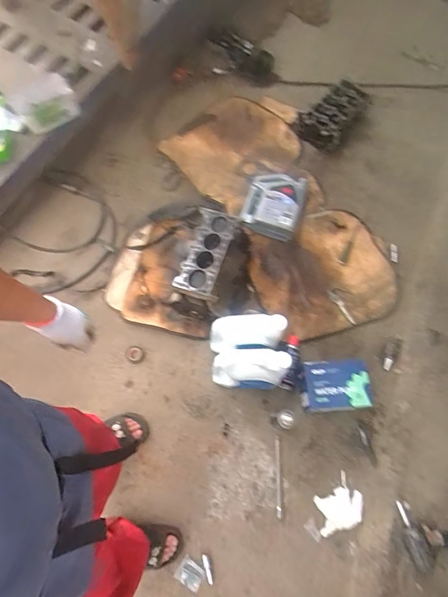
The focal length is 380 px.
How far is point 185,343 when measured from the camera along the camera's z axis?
1437mm

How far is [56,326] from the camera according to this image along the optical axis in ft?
2.087

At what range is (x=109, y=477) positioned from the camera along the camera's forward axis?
0.677 metres

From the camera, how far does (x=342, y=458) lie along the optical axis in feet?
4.355

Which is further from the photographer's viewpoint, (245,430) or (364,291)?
(364,291)

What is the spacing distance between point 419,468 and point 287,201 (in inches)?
41.67

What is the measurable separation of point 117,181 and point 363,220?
110.0cm

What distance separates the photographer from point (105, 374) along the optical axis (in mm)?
1384

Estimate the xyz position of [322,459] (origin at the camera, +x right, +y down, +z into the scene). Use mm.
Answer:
(337, 549, 1329)

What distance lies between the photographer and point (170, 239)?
1.577m

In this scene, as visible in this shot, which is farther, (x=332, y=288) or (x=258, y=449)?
(x=332, y=288)

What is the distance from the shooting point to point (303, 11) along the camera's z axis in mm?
2209

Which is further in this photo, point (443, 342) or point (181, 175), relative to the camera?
point (181, 175)

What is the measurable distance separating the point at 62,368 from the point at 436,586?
1376 millimetres

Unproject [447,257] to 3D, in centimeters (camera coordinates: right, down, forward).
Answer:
(89.0, -16.3, 151.9)

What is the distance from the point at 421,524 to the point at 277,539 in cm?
45.0

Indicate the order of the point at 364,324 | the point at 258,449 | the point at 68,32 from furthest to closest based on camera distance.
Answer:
the point at 68,32
the point at 364,324
the point at 258,449

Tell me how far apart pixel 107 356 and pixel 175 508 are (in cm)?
55.7

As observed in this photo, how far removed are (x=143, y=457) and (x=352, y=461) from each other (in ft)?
2.315

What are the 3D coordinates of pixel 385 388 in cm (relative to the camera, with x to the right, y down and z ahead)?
(58.6, 32.8, 140.3)

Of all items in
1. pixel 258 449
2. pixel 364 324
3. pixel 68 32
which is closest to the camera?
pixel 258 449

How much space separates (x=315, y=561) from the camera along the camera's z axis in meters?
1.225

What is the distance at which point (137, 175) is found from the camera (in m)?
1.742
